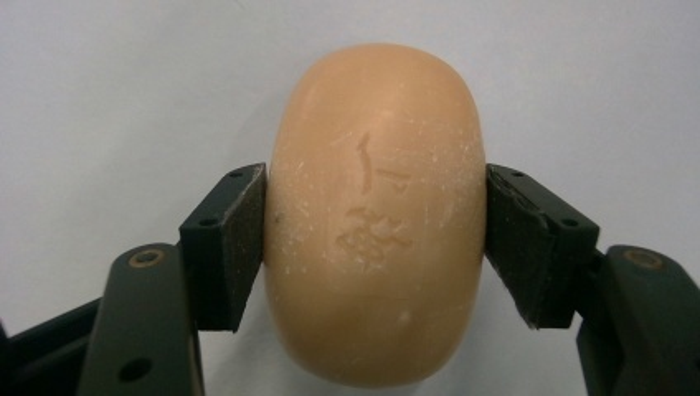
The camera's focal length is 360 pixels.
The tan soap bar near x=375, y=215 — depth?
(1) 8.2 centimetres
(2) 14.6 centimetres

(1) 8.2 centimetres

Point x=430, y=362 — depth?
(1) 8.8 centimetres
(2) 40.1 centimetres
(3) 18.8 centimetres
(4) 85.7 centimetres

(1) 8.8 centimetres

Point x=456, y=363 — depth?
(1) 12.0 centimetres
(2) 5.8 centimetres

(1) 12.0 centimetres

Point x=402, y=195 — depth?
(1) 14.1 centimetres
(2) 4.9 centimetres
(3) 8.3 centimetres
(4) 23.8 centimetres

(3) 8.3 centimetres

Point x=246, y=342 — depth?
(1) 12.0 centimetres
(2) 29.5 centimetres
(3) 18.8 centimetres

(1) 12.0 centimetres

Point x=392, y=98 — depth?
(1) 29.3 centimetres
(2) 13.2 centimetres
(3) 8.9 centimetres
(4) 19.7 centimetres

(3) 8.9 centimetres

